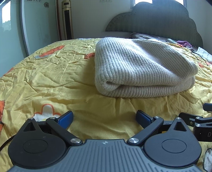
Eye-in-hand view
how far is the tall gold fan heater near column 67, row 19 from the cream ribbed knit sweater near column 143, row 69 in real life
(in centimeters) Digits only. 132.1
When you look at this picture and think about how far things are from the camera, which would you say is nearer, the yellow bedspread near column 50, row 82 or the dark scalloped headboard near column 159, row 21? yellow bedspread
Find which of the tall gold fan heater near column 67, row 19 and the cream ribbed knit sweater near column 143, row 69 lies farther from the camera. tall gold fan heater
